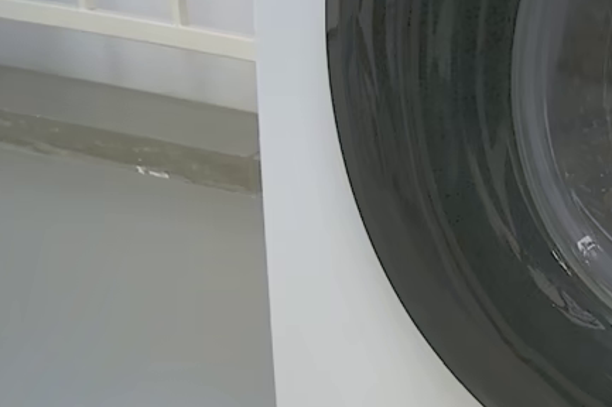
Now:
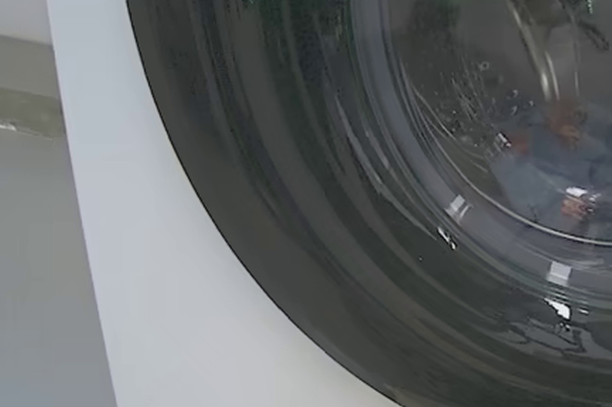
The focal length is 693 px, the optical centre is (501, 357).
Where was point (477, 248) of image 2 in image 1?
[598, 282]
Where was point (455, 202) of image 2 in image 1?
[582, 241]
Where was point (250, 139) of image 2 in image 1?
[418, 183]
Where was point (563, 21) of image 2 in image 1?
out of view
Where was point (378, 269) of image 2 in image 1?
[518, 296]
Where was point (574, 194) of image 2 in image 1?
out of view
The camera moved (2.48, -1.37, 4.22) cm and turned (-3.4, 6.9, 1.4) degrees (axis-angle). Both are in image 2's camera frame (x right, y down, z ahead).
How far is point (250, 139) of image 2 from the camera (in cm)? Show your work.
Match in image 1: (418, 183)
Lens distortion: small
Corrected for the turn = (418, 183) rotated by (3.4, -6.9, -1.4) degrees = (325, 137)
Parallax in x = 325 − 250 = 75 px
Pixels from centre = 325 − 501 = -176 px
Depth = (focal length × move right − pixels from centre × move ahead) ÷ parallax = (693 × 2.48 − (-176) × 4.22) ÷ 75 = (1718.64 − (-742.72)) ÷ 75 = 2461.36 ÷ 75 = 32.8 cm
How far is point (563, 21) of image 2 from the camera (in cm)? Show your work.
Match in image 1: out of view, so can't triangulate
Estimated depth ≈ 34.1 cm
